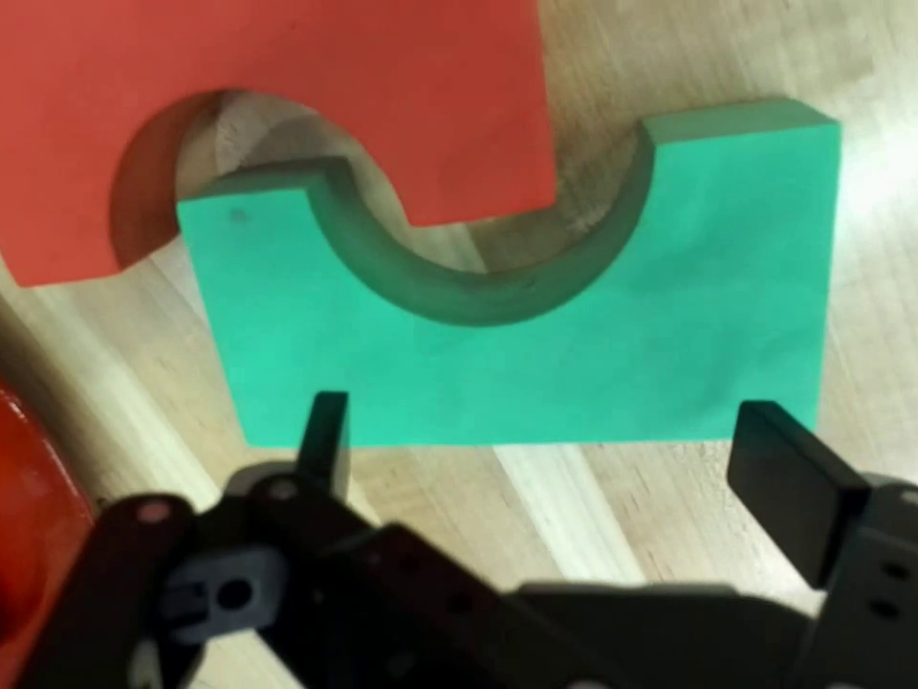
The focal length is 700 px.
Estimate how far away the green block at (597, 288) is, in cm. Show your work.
True size: about 15.0 cm
Edge pixels: (215, 337), (830, 259)
Size in the image = sqrt((830 - 215)^2 + (337 - 259)^2) = 620 px
Depth = focal length * true size / size in the image = 700 * 15.0 / 620 = 16.9 cm
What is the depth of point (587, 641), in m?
0.084
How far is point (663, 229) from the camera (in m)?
0.157
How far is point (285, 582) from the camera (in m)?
0.112
